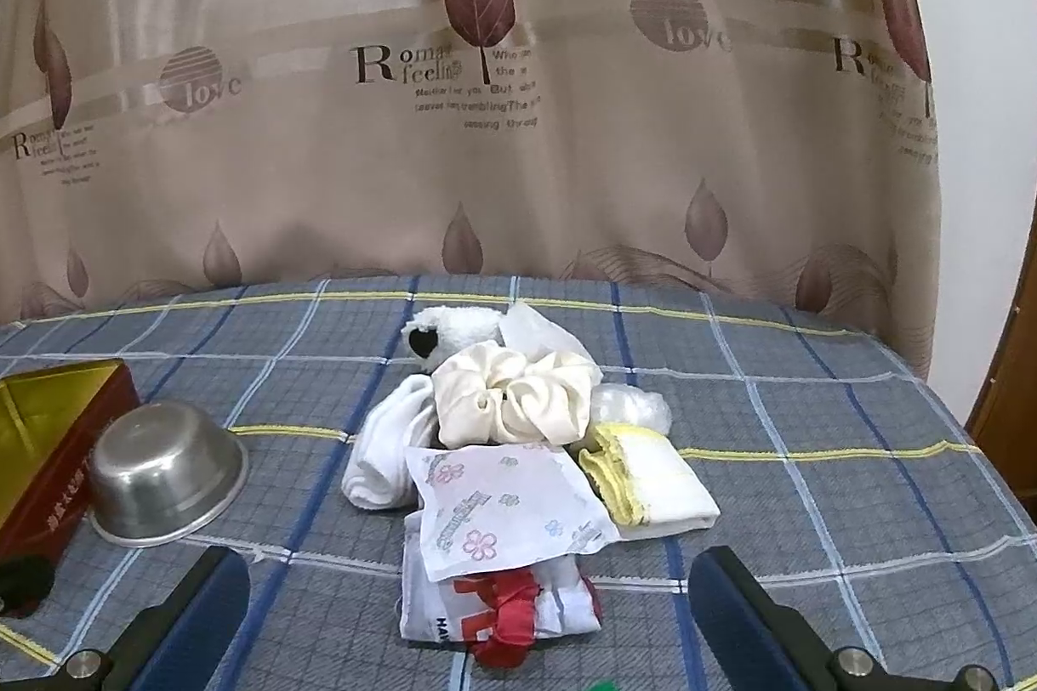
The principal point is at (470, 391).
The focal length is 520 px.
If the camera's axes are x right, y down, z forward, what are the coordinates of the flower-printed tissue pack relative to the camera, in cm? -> 2.0, 4.6, 22.0
